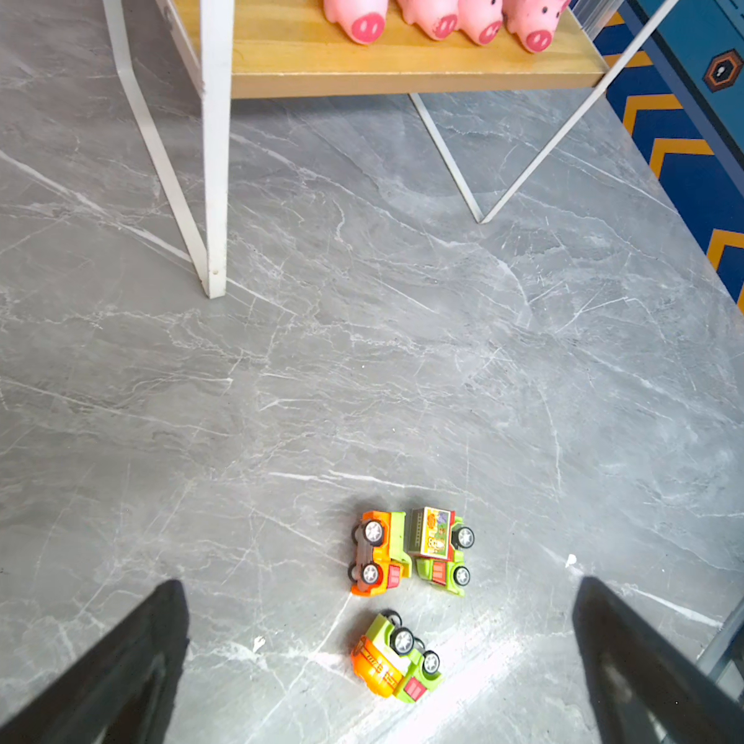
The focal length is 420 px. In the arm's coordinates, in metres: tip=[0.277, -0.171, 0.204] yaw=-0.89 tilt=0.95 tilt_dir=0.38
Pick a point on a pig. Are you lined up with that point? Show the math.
Pig: pixel (532, 32)
Spot straight below the gripper: (269, 580)
Gap right in the image ~ 0.102 m
Gap up in the image ~ 0.285 m
Image right, in the arm's axes = (cos(yaw), sin(yaw)) = (cos(-0.89), sin(-0.89)) = (0.629, -0.777)
Image up, in the arm's axes = (-sin(yaw), cos(yaw)) = (0.777, 0.629)
Move = gap right * image right + gap up * image up = 0.102 * (0.629, -0.777) + 0.285 * (0.777, 0.629) = (0.286, 0.100) m
Goal = tip + move = (0.277, -0.171) + (0.286, 0.100) = (0.563, -0.071) m
Length of the move = sqrt(0.286**2 + 0.100**2) = 0.303 m
Lined up (within 0.02 m)? 0.303 >= 0.02, so no
